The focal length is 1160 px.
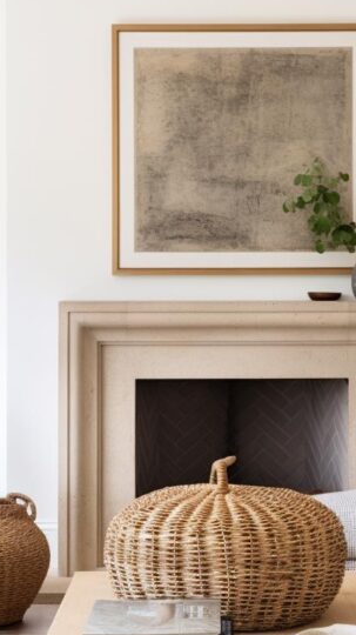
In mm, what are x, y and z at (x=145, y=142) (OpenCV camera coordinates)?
(-132, -698, 4707)

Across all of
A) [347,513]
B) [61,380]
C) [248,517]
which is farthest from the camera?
[61,380]

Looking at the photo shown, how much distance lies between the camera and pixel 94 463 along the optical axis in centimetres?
462

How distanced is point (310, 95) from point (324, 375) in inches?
44.1

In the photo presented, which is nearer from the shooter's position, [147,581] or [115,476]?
[147,581]

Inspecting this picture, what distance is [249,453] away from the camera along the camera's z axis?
16.6ft

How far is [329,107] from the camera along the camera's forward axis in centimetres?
469

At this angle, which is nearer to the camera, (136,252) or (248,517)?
(248,517)

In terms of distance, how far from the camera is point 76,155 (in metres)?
4.72

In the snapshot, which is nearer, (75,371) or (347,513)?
(347,513)

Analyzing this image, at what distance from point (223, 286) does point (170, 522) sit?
271 centimetres

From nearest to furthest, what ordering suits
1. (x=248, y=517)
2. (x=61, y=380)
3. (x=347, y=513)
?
1. (x=248, y=517)
2. (x=347, y=513)
3. (x=61, y=380)

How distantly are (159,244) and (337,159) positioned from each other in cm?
79

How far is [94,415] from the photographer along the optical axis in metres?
4.63

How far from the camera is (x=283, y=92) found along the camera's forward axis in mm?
4698

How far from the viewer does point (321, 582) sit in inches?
81.5

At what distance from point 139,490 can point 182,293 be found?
882 millimetres

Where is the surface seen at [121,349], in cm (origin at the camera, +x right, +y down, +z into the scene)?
(-23, 13, 466)

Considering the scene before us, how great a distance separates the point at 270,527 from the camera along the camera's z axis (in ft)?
6.63

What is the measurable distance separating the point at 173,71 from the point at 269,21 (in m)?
0.43

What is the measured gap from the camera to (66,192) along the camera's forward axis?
4.72m

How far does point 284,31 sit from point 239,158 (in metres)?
0.53

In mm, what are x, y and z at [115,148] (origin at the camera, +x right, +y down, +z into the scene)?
(-249, -674, 4698)
